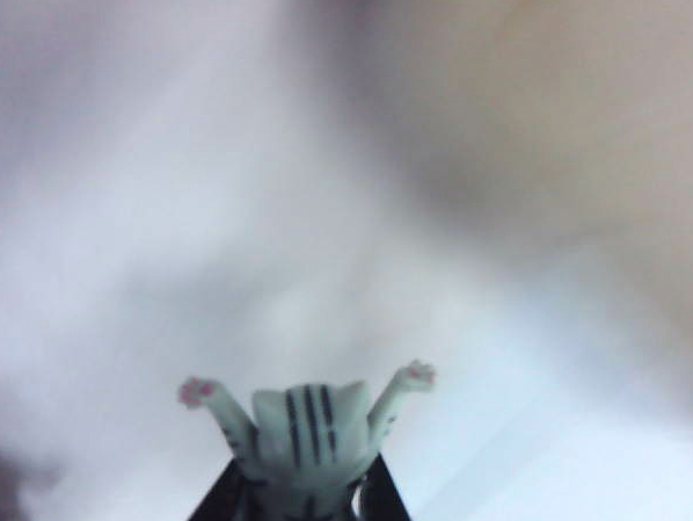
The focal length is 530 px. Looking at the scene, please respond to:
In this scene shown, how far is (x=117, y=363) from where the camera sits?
15.8 centimetres

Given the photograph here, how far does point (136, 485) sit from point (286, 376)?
0.188 ft

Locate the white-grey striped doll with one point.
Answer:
(304, 434)

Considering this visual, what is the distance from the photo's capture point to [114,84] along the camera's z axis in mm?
144

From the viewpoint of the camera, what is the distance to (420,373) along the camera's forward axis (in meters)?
0.158

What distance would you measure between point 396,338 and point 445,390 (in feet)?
0.072

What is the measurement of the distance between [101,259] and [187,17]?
0.071 m

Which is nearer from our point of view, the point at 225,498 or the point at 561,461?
the point at 225,498

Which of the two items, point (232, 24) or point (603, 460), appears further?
point (603, 460)

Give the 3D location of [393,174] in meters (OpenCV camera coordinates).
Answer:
(0.013, -0.024, 0.148)

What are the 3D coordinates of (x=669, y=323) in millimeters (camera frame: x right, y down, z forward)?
(95, 19, 154)

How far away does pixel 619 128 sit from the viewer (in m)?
0.143

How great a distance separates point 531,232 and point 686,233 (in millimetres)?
44

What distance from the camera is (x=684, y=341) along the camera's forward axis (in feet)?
0.509

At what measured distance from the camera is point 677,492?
6.45 inches

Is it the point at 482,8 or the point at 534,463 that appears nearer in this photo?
the point at 482,8

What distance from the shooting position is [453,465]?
163 millimetres

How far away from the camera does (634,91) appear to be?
0.141 m
